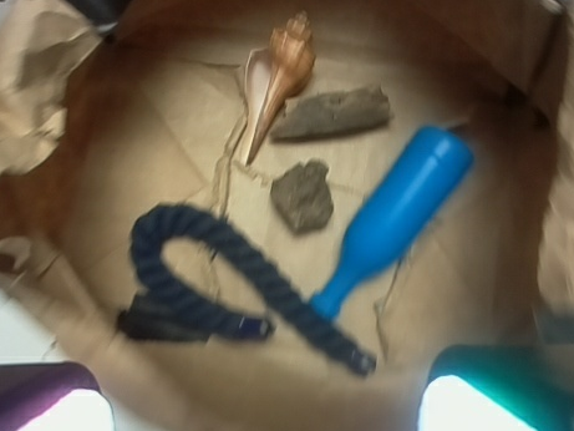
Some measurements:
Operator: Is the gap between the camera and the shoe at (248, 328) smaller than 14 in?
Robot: This image doesn't seem to have a shoe in it.
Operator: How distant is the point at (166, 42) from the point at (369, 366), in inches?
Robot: I'd say 9.4 in.
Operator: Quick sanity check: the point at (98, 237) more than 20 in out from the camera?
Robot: no
